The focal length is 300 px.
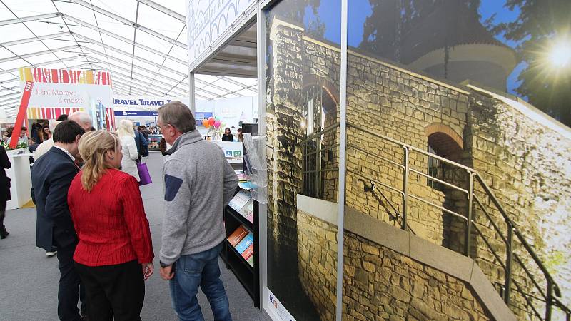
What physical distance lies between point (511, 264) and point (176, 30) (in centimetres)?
1144

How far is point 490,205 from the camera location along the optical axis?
2.85 ft

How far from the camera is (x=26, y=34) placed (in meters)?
12.0

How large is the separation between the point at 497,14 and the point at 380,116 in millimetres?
493

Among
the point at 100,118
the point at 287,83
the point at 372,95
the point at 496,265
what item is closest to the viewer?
the point at 496,265

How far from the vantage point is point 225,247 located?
3395 millimetres

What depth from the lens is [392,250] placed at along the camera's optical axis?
3.98 ft

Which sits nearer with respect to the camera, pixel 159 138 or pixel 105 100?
pixel 105 100

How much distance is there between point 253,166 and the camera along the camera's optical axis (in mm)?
2279

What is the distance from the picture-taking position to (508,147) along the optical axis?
821mm

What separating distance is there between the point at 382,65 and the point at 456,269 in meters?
0.77

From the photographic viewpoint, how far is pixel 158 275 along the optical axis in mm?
3207

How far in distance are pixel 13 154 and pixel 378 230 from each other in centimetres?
721

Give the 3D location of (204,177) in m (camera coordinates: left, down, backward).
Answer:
(0.44, 0.09, -1.65)

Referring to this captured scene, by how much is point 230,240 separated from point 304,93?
211 centimetres

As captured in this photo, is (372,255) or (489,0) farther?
(372,255)

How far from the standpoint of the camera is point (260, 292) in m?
2.51

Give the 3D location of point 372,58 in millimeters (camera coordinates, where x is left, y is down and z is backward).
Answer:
(-354, -412, -1227)

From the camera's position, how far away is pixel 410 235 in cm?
114

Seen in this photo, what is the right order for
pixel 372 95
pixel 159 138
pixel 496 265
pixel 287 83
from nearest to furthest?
pixel 496 265 < pixel 372 95 < pixel 287 83 < pixel 159 138

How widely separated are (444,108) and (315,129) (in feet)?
2.46

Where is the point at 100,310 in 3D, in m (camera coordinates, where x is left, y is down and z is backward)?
(1.08, 0.88, -1.77)

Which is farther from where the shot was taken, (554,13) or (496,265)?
(496,265)
